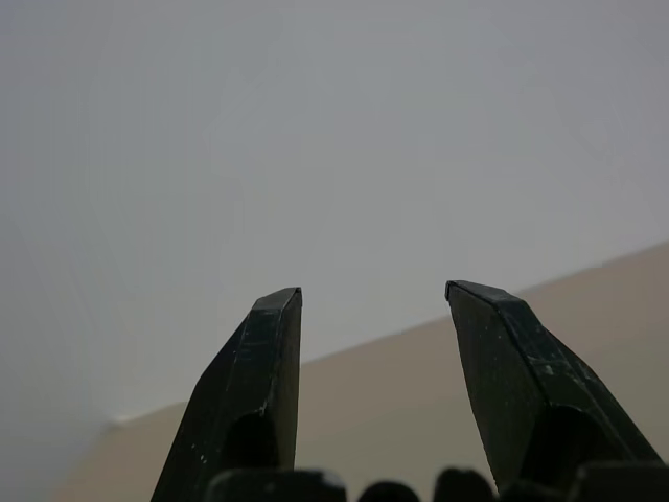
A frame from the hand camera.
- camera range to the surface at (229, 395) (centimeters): 6.2
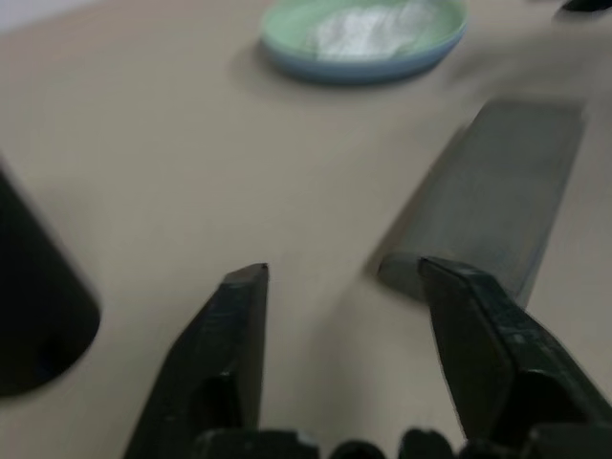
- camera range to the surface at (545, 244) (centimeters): 16.1
